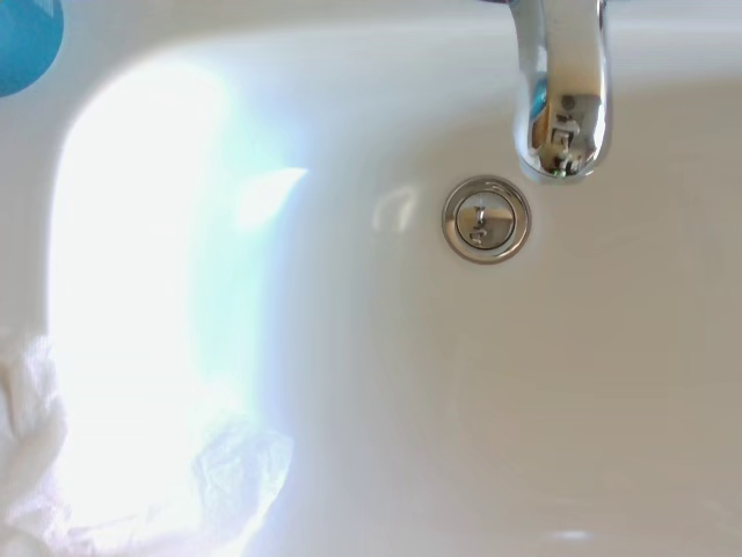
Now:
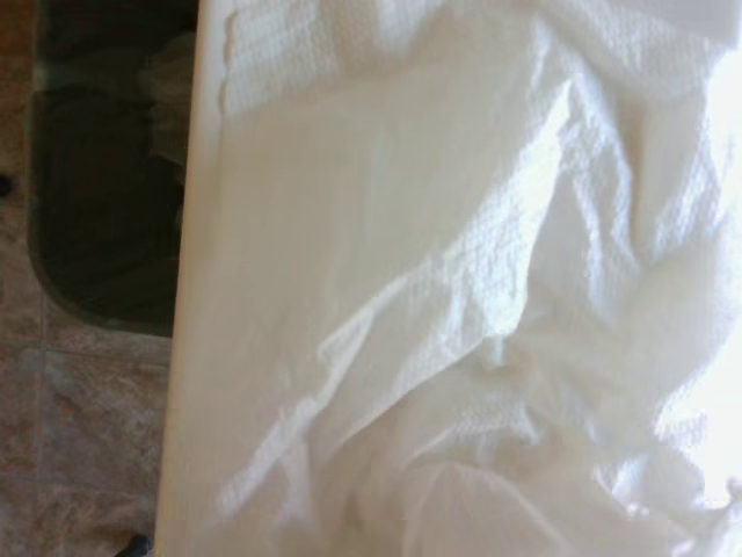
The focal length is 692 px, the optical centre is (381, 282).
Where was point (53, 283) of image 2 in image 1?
out of view
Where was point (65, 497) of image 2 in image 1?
out of view
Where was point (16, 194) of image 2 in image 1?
out of view
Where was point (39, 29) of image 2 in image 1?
out of view
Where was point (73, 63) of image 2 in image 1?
out of view
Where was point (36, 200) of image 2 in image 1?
out of view
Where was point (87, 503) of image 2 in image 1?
out of view
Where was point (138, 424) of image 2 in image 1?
out of view
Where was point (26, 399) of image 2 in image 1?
out of view
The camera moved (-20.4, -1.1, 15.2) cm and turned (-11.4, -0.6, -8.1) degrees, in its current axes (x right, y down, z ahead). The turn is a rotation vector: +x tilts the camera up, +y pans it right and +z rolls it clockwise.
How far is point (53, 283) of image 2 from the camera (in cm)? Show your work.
Same point in image 1: out of view, so can't triangulate
Depth by eye ≈ 59.9 cm
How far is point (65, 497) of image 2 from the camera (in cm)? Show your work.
Same point in image 1: out of view, so can't triangulate
Depth by eye ≈ 104.7 cm
